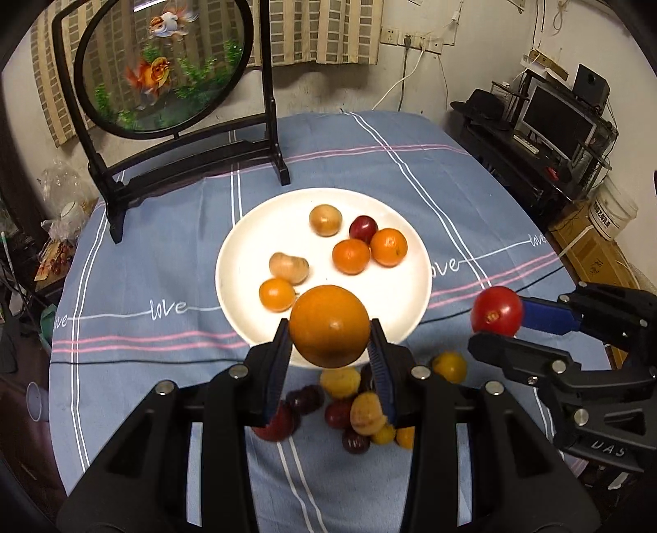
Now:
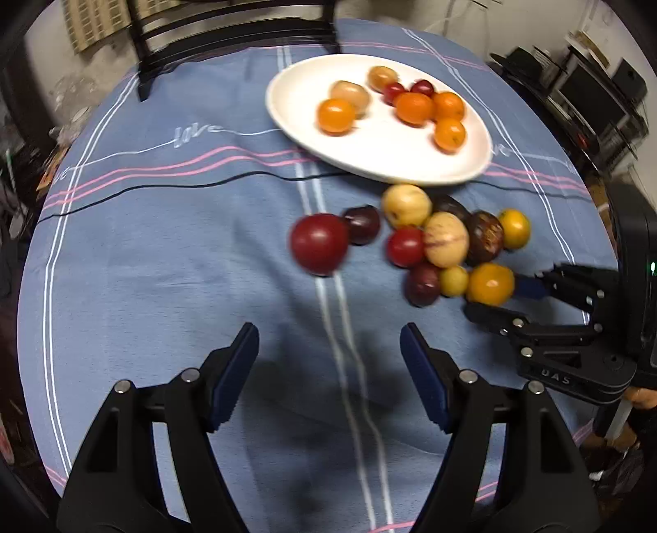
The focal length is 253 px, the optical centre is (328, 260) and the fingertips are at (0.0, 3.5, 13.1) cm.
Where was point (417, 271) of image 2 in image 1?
[350, 433]
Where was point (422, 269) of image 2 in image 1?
[354, 434]
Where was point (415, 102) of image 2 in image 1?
[352, 253]
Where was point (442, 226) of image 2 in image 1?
[362, 411]
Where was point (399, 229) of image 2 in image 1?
[336, 400]
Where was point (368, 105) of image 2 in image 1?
[307, 271]
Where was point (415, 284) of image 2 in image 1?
[350, 442]
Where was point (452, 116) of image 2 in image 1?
[392, 257]
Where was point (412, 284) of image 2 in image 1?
[347, 441]
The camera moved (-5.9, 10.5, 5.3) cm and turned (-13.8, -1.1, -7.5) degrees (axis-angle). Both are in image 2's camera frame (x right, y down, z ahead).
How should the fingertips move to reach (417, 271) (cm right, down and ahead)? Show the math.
In image 1: (350, 433)
Lens distortion: too large to triangulate
Depth: about 16.9 cm
Right of the camera: about 6.2 cm
Down from the camera: about 0.8 cm
Offset = (right, down, depth) - fingertips = (6.2, 0.8, 16.9) - (0.0, 3.5, 13.1) = (6.2, -2.7, 3.8) cm
Between the fingers? no
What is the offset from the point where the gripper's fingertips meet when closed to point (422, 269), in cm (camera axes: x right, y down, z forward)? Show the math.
In image 1: (354, 434)
Lens distortion: too large to triangulate
Depth: about 16.7 cm
Right of the camera: about 6.6 cm
Down from the camera: about 0.7 cm
Offset = (right, down, depth) - fingertips = (6.6, 0.7, 16.7) - (0.0, 3.5, 13.1) = (6.6, -2.8, 3.6) cm
Between the fingers? no
